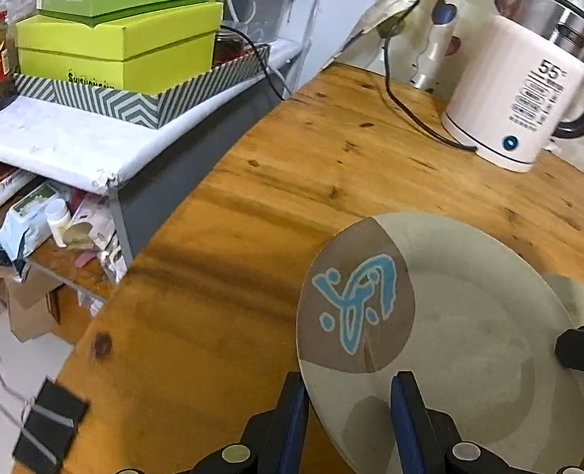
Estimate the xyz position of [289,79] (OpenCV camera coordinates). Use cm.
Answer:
(-1.3, -29.8, 64.7)

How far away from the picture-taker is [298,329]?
0.399ft

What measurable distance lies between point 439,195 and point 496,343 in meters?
0.20

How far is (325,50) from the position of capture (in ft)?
1.98

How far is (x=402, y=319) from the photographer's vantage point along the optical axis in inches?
5.72

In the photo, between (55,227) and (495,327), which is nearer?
(495,327)

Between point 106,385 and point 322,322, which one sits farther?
point 106,385

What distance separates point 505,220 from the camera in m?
0.32

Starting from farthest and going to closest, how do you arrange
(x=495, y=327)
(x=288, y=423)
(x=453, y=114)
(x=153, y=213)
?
(x=453, y=114) → (x=153, y=213) → (x=495, y=327) → (x=288, y=423)

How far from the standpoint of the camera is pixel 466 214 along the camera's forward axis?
0.31 m

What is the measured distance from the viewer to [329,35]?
1.929 ft

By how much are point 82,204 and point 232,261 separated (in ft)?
1.52

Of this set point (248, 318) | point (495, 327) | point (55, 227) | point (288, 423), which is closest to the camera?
point (288, 423)

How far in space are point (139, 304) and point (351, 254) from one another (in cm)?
12.7

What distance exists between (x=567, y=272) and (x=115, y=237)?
1.981 ft

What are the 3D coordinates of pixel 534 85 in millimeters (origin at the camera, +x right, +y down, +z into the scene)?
(264, -187, 324)

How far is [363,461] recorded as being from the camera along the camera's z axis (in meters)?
0.10

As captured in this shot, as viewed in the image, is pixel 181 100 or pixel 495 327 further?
pixel 181 100

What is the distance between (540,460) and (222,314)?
0.18 metres

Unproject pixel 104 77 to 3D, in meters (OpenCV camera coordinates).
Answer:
(-0.195, -0.168, 0.314)

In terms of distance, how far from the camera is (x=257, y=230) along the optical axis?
0.25 metres

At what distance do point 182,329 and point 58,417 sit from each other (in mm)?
86

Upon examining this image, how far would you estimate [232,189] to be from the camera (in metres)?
0.28
